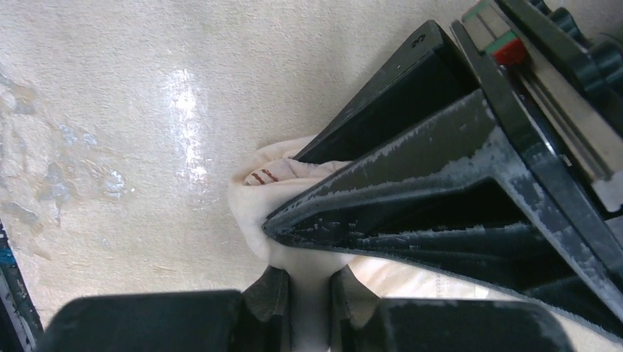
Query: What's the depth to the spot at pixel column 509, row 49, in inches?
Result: about 2.8 inches
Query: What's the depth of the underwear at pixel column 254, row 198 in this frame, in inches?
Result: about 4.4 inches
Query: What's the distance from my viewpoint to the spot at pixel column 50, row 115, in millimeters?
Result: about 126 millimeters
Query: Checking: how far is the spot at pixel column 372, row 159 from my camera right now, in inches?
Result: about 3.4 inches
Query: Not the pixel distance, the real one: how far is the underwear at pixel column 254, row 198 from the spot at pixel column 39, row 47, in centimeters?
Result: about 9.9 centimeters
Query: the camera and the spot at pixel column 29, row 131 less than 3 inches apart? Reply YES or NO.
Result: NO
